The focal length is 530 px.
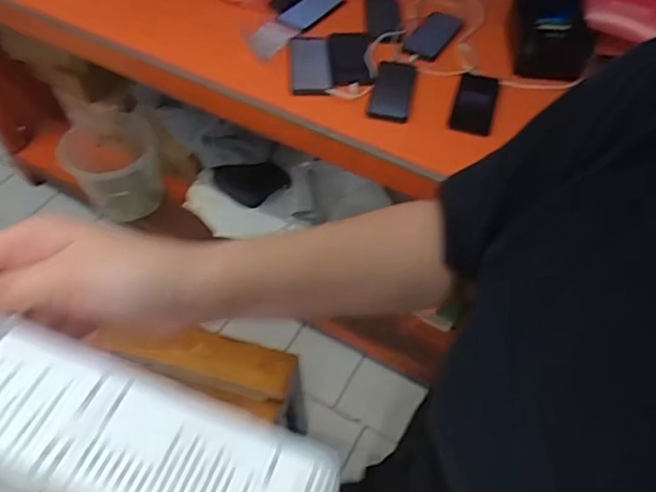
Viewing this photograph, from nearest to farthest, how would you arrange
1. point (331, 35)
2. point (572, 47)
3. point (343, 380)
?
point (572, 47), point (331, 35), point (343, 380)

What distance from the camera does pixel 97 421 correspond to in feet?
0.836

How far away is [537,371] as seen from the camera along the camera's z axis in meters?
0.317

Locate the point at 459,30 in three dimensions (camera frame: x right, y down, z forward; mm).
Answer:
(258, -421, 1024)

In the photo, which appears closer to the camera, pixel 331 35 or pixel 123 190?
pixel 331 35

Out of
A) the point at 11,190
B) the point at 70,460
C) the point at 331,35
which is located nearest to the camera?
the point at 70,460

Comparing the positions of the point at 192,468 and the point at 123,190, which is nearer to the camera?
the point at 192,468

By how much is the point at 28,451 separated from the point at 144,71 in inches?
35.15

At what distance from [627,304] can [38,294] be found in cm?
32.0

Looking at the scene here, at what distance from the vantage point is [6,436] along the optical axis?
0.794ft

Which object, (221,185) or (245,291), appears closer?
(245,291)

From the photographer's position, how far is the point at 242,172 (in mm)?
1506

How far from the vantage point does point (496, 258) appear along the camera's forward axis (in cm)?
31.1

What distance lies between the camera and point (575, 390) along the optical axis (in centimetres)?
31.3

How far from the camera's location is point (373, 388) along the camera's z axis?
55.12 inches

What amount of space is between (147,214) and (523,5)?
115.4 cm

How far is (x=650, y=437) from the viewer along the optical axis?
0.985ft

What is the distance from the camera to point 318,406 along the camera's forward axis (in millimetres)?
1389

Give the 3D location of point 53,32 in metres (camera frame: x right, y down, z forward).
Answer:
(-0.532, -0.415, 1.048)

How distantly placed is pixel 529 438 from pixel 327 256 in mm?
166

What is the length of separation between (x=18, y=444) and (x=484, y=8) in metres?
1.069

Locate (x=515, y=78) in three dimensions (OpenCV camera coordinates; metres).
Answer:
(0.340, -0.303, 0.946)
